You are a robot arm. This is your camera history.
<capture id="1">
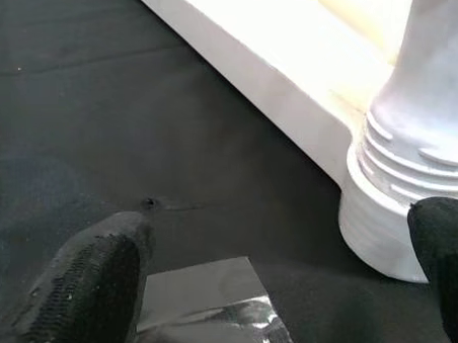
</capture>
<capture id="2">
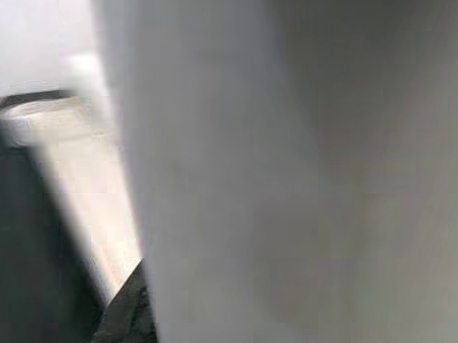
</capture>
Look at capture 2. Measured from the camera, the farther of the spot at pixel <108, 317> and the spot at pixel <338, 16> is the spot at pixel <108, 317>.
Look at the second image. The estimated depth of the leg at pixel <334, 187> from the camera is 5cm.
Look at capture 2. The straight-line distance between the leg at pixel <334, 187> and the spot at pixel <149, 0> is 6cm.
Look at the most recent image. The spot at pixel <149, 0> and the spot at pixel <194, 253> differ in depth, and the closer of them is the spot at pixel <194, 253>.
